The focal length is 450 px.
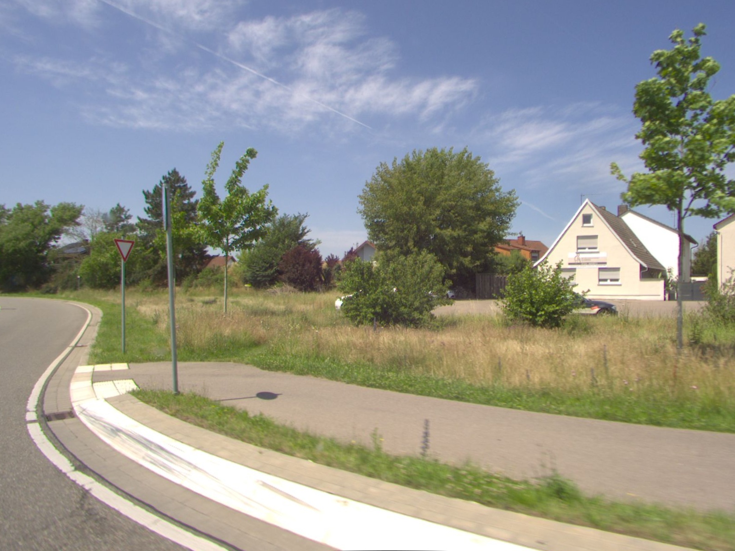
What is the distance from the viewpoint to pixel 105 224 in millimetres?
59936

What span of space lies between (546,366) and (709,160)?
4200 millimetres

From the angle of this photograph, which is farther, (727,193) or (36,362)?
(36,362)

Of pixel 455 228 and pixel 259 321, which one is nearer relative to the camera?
pixel 259 321

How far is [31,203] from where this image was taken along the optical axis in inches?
2628

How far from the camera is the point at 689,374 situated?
6.80m

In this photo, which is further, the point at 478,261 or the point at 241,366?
the point at 478,261

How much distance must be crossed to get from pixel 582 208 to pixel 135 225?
48639 millimetres

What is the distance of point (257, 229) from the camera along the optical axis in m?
18.8

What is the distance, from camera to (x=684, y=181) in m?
7.38

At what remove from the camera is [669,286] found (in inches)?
1549

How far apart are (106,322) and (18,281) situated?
53.8 metres

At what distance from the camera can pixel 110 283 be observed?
5361 centimetres

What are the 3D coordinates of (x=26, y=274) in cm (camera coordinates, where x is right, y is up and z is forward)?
(-4253, 12, 5845)

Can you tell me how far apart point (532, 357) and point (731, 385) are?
3.12 meters

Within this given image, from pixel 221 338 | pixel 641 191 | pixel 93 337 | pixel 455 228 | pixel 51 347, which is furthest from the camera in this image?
pixel 455 228

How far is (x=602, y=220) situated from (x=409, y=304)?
1164 inches

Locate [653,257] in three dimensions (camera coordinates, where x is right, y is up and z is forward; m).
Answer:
(29.03, 1.71, 44.48)

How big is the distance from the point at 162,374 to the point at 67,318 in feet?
56.4

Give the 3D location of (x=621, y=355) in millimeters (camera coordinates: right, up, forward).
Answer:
(4752, -1438, 8201)

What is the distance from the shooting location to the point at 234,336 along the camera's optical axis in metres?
12.2

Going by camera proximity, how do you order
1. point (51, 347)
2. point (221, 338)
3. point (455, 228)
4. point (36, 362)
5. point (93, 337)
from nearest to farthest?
point (36, 362)
point (221, 338)
point (51, 347)
point (93, 337)
point (455, 228)

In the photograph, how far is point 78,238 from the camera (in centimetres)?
5860
